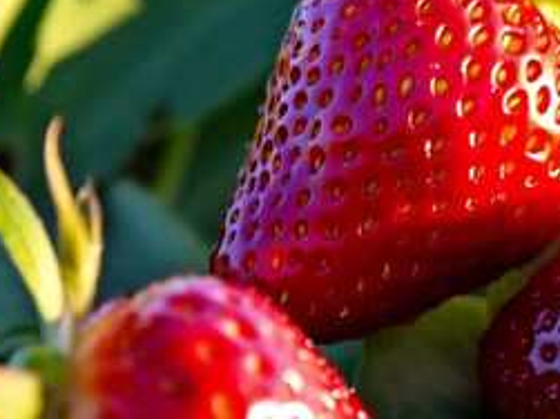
Out of the spot at (61, 63) and the strawberry near (436, 96), closest to the camera is the strawberry near (436, 96).
Between the green sepal near (74, 228) and the spot at (65, 23), the lens is nearest to the green sepal near (74, 228).
Judging by eye, the spot at (110, 88) is 329 millimetres from the camera.
The spot at (18, 119) appears at a camera distance of 323 millimetres.
Measured in 3D, the distance from the spot at (61, 63) to the green sepal near (74, 228) is 100 millimetres.
The vector from the strawberry near (436, 96) to the spot at (65, 23) has a length of 87 millimetres.
